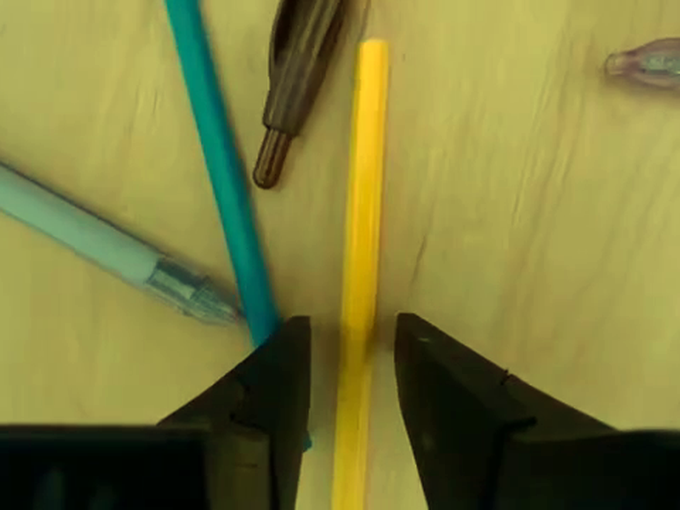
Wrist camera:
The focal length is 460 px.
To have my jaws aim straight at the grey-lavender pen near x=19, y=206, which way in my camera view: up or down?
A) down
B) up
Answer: B
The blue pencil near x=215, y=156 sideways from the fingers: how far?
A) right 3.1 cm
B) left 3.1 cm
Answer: B
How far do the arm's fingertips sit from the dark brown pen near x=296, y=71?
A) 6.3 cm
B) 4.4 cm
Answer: A
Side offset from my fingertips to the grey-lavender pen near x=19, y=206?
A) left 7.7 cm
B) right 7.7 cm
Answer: A
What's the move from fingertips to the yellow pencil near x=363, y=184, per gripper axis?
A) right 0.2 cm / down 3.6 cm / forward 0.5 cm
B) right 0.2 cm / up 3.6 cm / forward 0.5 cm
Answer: B
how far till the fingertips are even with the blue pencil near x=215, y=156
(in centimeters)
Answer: 0.8 cm
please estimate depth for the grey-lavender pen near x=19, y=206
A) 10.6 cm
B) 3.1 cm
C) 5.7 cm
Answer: A
